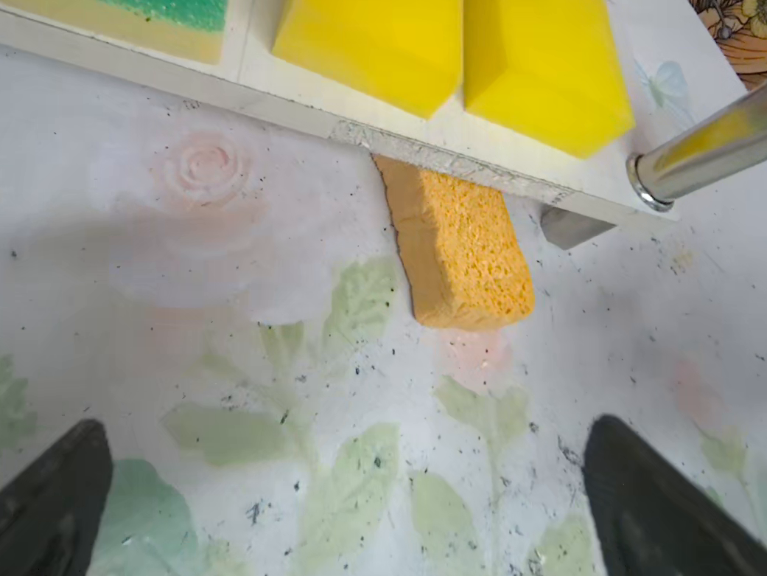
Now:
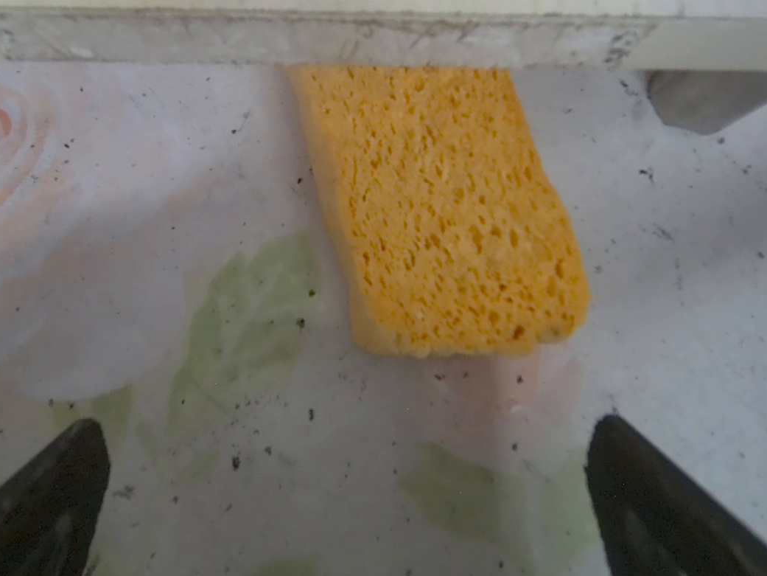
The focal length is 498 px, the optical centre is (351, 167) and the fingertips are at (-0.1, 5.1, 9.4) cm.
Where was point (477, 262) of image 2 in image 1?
[491, 278]
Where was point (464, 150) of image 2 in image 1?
[484, 227]
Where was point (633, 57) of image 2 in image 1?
[561, 203]
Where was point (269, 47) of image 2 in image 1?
[440, 164]
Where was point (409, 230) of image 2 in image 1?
[464, 258]
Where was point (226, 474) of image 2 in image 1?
[352, 376]
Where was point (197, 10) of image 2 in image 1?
[428, 144]
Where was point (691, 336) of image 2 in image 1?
[556, 343]
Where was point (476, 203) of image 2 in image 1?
[490, 253]
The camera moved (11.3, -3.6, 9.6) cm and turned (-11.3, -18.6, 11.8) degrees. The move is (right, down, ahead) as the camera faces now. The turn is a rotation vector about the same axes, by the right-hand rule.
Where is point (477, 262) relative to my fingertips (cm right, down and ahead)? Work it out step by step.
Same point in image 1: (491, 278)
Lens distortion: small
Corrected for the turn = (491, 278) rotated by (11.3, 18.6, -11.8) degrees = (698, 134)
Parallax in x = 698 - 477 = 221 px
Pixels from centre = 698 - 351 = 347 px
Depth = (focal length * move right - pixels from centre * move ahead) / parallax = (498 * 11.3 - 347 * 9.6) / 221 = (5627.4 - 3331.2) / 221 = 2296.2 / 221 = 10.4 cm
Right of the camera = (x - centre x) * depth / focal length = (477 - 351) * 10.4 / 498 = 2.6 cm
Down from the camera = (y - centre y) * depth / focal length = (262 - 167) * 10.4 / 498 = 2.0 cm
From the fingertips = (right, down, depth) - fingertips = (2.6, 2.0, 10.4) - (-0.1, 5.1, 9.4) = (2.7, -3.1, 1.0) cm
Between the fingers? no
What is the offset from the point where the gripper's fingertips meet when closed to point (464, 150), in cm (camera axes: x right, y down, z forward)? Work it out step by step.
Same point in image 1: (484, 227)
Lens distortion: small
Corrected for the turn = (484, 227) rotated by (11.3, 18.6, -11.8) degrees = (682, 78)
Parallax in x = 682 - 464 = 218 px
Pixels from centre = 682 - 351 = 331 px
Depth = (focal length * move right - pixels from centre * move ahead) / parallax = (498 * 11.3 - 331 * 9.6) / 218 = (5627.4 - 3177.6) / 218 = 2449.8 / 218 = 11.2 cm
Right of the camera = (x - centre x) * depth / focal length = (464 - 351) * 11.2 / 498 = 2.5 cm
Down from the camera = (y - centre y) * depth / focal length = (150 - 167) * 11.2 / 498 = -0.4 cm
From the fingertips = (right, down, depth) - fingertips = (2.5, -0.4, 11.2) - (-0.1, 5.1, 9.4) = (2.6, -5.5, 1.8) cm
Between the fingers? no
